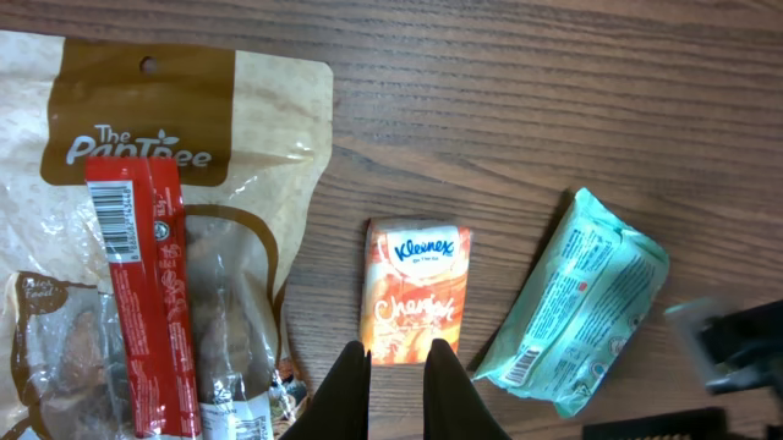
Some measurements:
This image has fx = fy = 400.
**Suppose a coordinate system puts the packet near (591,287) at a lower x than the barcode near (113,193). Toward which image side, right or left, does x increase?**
left

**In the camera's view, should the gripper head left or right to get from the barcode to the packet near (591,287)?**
right

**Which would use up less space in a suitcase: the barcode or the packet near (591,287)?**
the barcode

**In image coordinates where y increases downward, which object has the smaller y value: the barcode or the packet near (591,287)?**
the barcode

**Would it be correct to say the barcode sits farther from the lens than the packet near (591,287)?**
no

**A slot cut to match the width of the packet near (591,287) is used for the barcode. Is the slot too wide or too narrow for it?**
too wide

